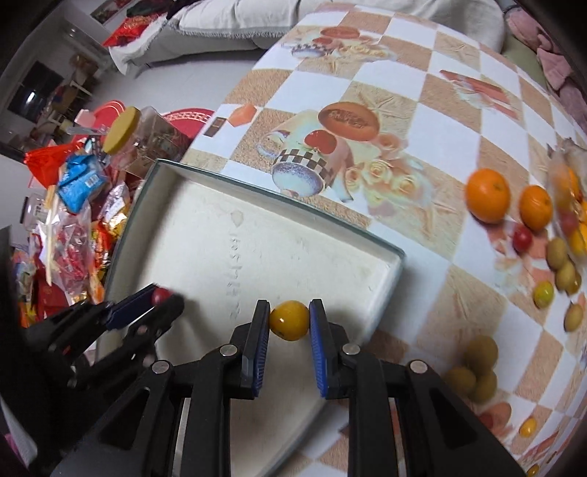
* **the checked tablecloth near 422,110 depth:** 14.7 cm
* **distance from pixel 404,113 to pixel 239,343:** 21.0 cm
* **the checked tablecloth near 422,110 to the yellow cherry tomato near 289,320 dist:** 20.4 cm
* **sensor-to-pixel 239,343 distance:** 8.5 cm
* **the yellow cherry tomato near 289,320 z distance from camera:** 11.1 cm
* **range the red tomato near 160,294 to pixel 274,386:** 11.5 cm
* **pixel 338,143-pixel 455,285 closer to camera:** pixel 455,285
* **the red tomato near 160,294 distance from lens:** 16.1 cm
